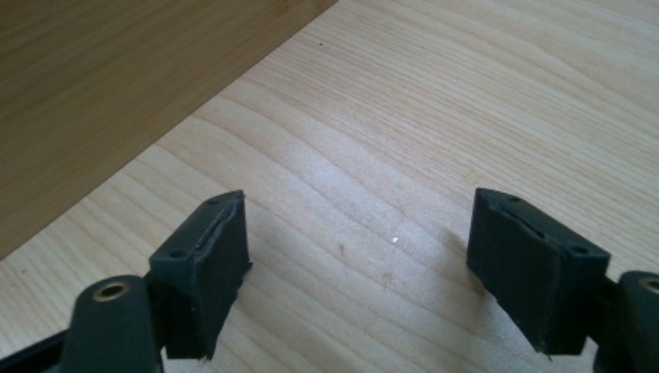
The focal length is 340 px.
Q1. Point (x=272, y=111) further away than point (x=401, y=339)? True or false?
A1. true

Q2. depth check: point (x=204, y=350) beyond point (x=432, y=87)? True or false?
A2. false

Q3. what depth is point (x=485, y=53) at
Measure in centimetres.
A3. 15.1 centimetres

